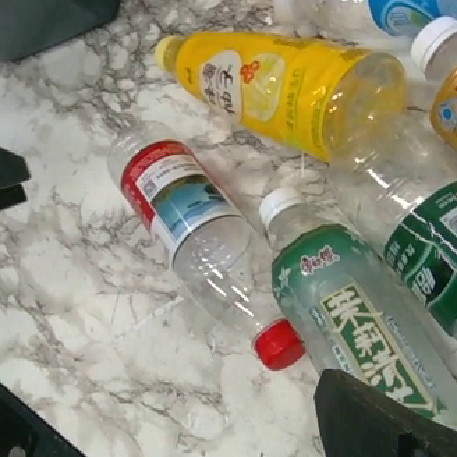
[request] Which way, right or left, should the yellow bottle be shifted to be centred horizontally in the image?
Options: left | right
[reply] left
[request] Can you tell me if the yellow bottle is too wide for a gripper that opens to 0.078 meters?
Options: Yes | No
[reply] No
